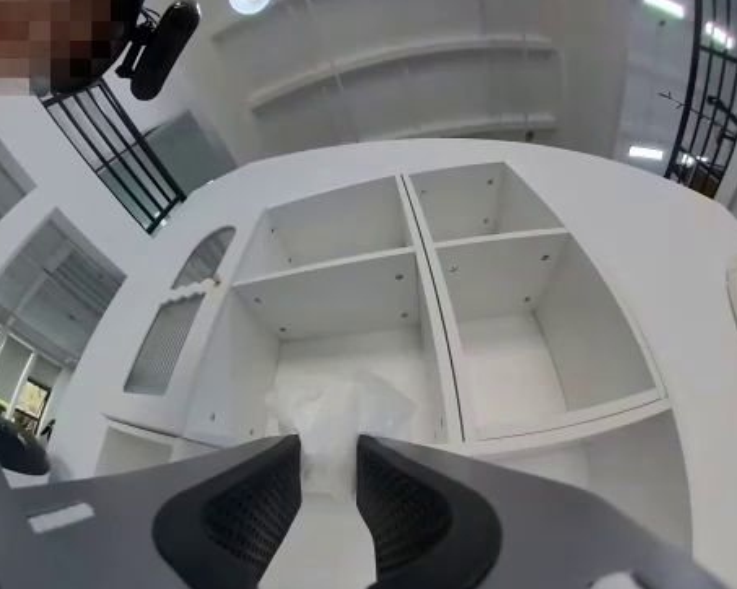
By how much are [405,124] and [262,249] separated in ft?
13.30

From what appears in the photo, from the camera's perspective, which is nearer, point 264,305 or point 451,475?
point 451,475

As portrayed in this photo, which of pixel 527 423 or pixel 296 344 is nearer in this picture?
pixel 527 423

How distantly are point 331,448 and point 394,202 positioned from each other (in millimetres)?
677

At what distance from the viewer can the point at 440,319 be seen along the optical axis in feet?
1.11

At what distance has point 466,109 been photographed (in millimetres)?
3450

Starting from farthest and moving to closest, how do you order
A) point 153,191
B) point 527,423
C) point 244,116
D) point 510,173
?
point 244,116
point 153,191
point 510,173
point 527,423

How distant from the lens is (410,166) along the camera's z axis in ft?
3.93

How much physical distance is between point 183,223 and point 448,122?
161.76 inches

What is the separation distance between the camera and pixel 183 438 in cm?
28.4

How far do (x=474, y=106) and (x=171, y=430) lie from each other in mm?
4971

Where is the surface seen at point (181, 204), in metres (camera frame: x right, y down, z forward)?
(-1.935, -0.998, 2.080)

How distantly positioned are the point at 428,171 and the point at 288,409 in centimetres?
65.1

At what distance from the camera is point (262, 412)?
0.51 meters

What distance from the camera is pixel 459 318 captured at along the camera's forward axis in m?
0.58

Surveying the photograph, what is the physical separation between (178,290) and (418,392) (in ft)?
2.05

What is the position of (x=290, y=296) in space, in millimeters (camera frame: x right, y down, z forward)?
(-168, 4, 513)

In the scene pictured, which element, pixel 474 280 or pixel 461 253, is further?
pixel 474 280

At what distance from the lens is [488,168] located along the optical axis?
0.60 meters

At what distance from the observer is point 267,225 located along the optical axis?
0.68 metres

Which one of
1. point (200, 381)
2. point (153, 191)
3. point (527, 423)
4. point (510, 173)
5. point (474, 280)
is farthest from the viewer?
point (153, 191)

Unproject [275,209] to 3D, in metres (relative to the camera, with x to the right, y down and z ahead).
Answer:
(-0.268, -0.257, 0.675)

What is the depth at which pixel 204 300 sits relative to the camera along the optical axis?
1.483 ft
